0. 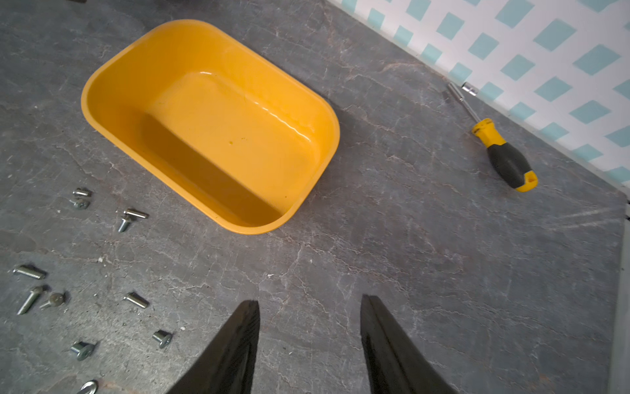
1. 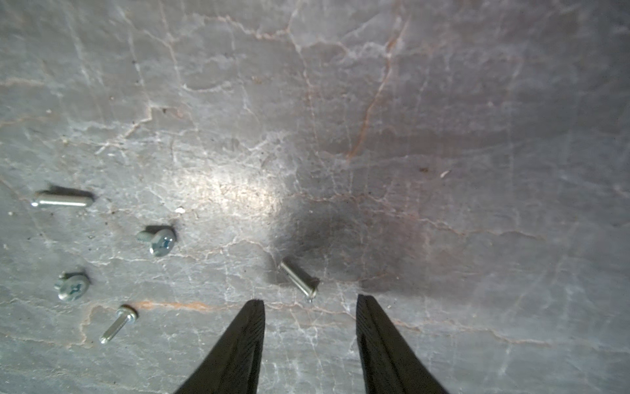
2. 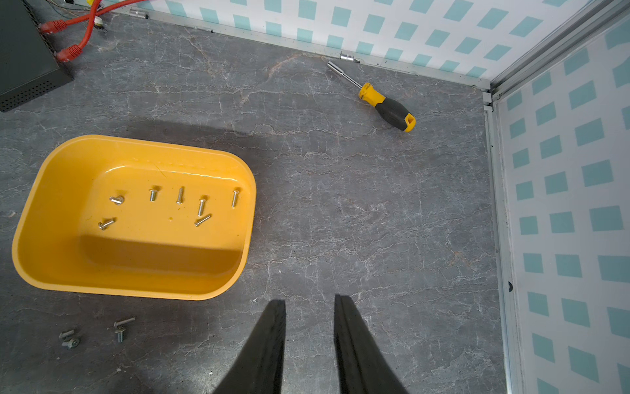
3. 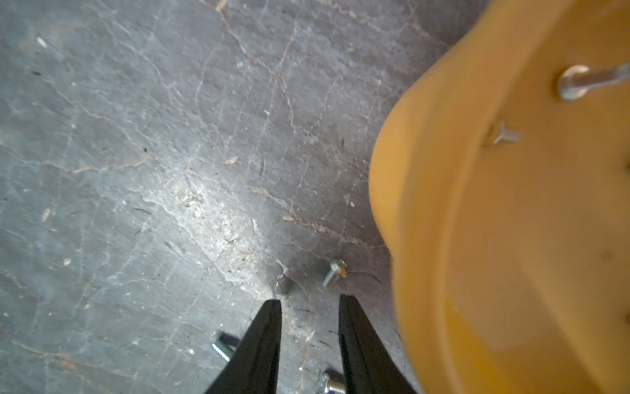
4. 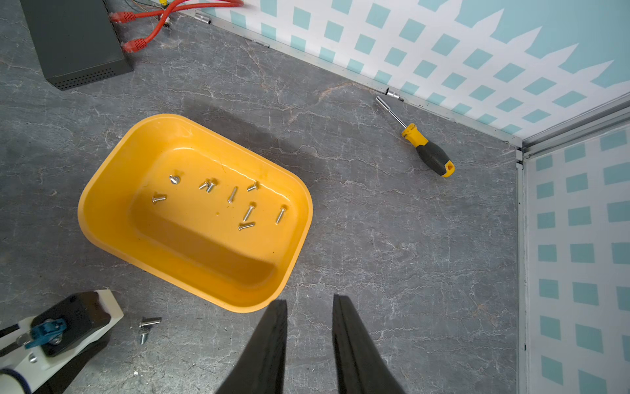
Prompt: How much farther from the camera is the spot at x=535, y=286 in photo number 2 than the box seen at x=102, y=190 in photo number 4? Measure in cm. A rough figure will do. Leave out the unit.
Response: 12

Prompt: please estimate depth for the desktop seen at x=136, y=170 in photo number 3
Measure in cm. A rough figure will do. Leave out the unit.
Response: 9

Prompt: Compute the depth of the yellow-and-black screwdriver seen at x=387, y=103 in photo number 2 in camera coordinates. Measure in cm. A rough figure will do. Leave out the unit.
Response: 38

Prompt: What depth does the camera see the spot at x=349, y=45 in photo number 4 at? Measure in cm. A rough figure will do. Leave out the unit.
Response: 42

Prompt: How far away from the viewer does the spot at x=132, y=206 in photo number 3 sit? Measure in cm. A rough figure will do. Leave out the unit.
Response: 10

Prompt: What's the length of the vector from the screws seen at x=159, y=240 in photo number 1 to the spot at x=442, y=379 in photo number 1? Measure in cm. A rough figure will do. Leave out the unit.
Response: 17

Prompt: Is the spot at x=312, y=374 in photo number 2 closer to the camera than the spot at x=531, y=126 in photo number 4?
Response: yes

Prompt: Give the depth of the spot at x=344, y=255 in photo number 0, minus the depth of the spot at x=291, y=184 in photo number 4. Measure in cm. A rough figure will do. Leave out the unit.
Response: -4

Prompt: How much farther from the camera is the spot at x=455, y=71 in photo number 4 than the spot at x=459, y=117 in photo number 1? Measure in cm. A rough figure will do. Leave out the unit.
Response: 33

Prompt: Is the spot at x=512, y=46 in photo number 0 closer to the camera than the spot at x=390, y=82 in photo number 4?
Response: yes

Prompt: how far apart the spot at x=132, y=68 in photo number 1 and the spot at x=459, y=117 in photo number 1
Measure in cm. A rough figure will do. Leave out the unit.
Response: 12

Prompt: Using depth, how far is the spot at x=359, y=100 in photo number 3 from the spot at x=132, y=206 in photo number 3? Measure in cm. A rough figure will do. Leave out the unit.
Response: 11

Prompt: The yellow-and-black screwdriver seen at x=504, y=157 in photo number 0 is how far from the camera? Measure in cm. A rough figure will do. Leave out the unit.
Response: 31

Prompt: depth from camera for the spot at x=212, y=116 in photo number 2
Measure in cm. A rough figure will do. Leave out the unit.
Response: 36

